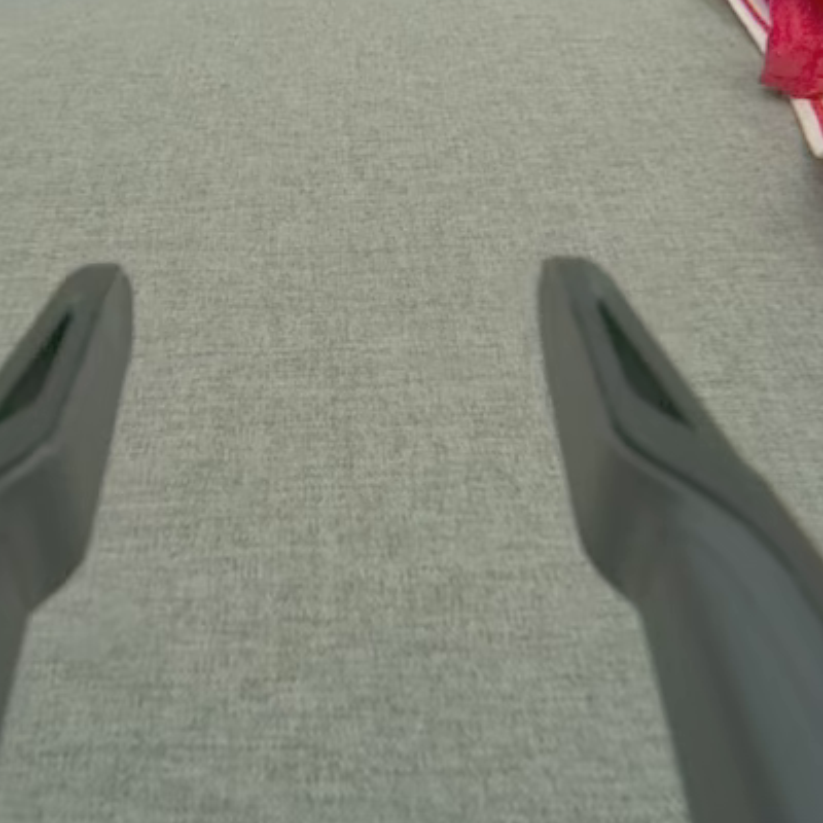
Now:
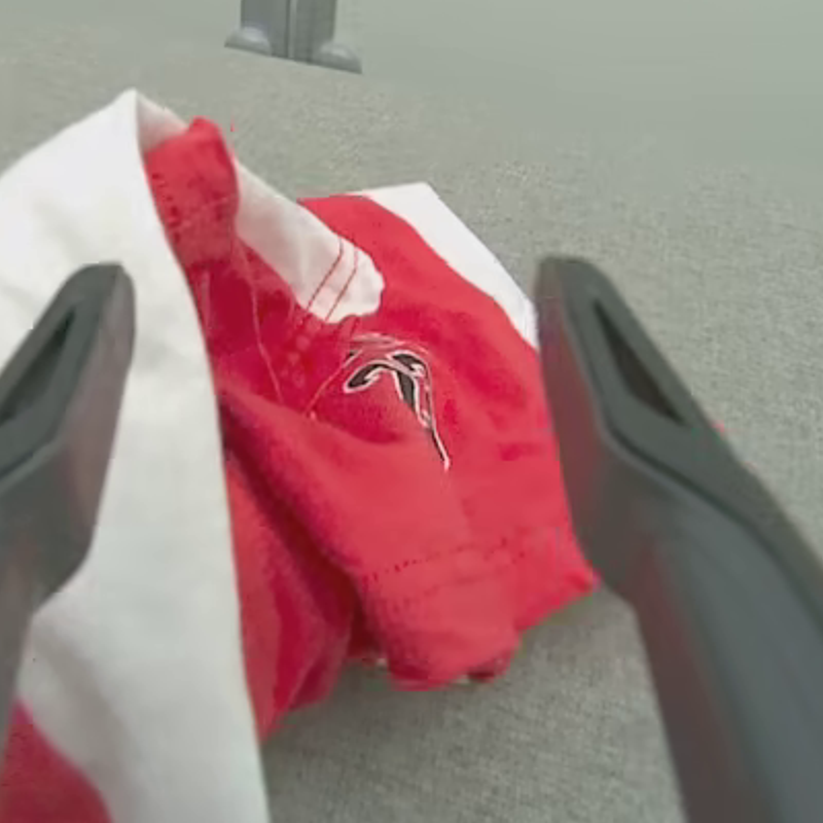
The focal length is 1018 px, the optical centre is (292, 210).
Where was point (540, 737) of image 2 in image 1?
[348, 640]
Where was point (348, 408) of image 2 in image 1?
hidden
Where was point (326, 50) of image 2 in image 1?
out of view
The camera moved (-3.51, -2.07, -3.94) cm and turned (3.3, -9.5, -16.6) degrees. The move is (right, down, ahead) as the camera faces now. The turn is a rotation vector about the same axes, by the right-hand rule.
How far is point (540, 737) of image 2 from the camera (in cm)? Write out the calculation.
In image 1: (348, 640)
Lens distortion: small
With the camera's turn undone = (348, 640) rotated by (-3.3, 9.5, 16.6) degrees = (381, 739)
Shift in x = 381 - 540 = -159 px
Pixels from centre = 381 - 292 = 89 px
Depth = (focal length · move right - pixels from centre · move ahead) / shift = (1018 · (-3.51) - 89 · (-3.94)) / (-159) = (-3573.18 - (-350.66)) / (-159) = -3222.52 / (-159) = 20.3 cm
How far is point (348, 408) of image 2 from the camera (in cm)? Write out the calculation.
In image 1: hidden, so can't triangulate
Estimated depth ≈ 23.3 cm
